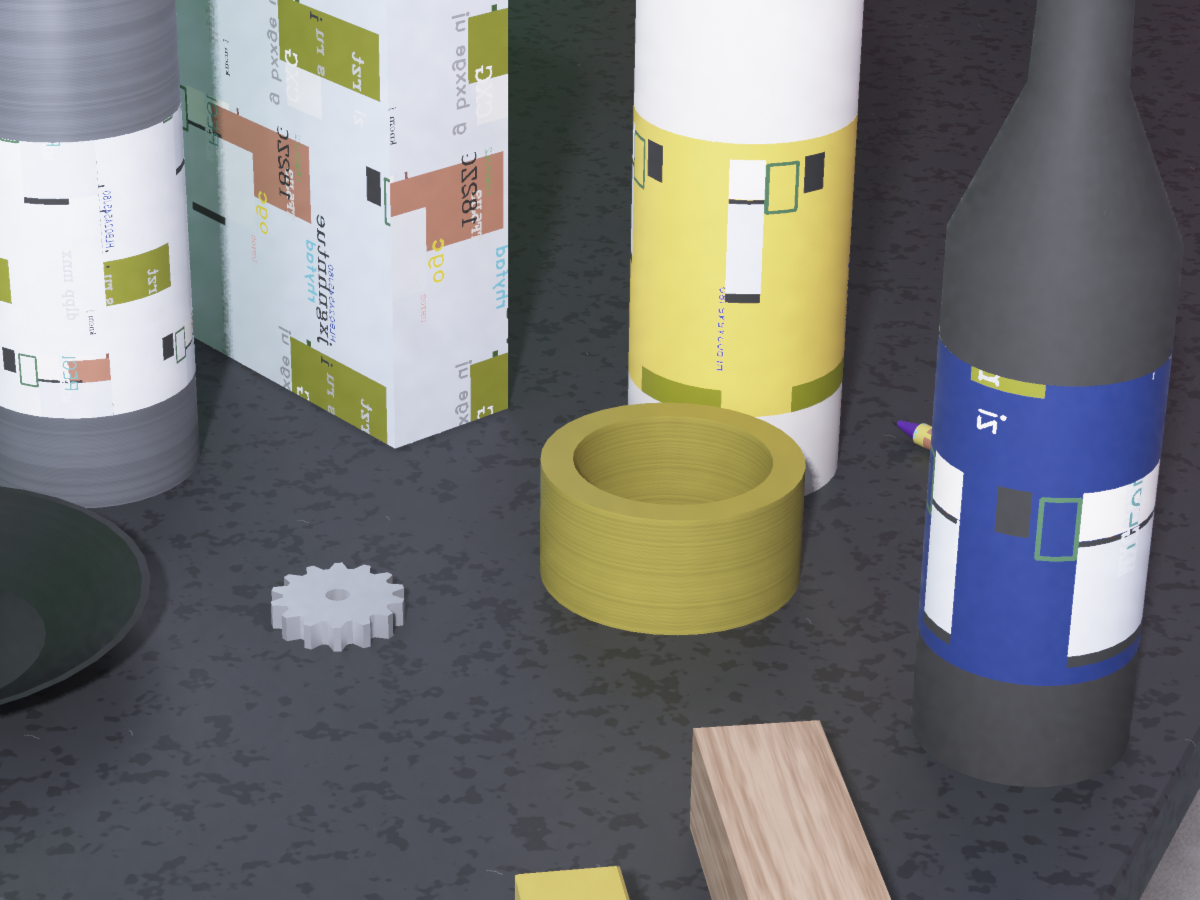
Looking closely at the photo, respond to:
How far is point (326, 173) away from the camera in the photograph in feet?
3.850

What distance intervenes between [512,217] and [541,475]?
1.233 feet

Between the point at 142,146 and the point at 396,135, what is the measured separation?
104 mm

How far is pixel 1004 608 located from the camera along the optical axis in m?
0.942

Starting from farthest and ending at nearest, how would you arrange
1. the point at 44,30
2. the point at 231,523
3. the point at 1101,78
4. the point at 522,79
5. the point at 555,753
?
the point at 522,79 > the point at 231,523 > the point at 44,30 > the point at 555,753 > the point at 1101,78

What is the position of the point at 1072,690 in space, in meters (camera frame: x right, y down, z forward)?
(0.158, 0.080, 0.954)

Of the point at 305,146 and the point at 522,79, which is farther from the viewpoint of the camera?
the point at 522,79

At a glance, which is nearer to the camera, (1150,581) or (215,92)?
(1150,581)

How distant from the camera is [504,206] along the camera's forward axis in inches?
46.76

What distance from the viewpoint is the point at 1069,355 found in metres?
0.898

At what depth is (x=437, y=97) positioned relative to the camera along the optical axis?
114.3 centimetres

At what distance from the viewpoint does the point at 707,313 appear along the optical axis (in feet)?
3.665

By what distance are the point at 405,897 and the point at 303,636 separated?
0.553 ft

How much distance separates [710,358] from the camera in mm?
1125

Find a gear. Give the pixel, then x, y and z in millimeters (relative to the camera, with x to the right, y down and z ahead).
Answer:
[337, 606], at (-97, 58, 1054)

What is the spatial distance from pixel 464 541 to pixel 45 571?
0.534 ft

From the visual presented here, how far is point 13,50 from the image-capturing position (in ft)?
3.476

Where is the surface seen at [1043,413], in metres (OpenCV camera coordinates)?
(0.141, -0.012, 0.908)
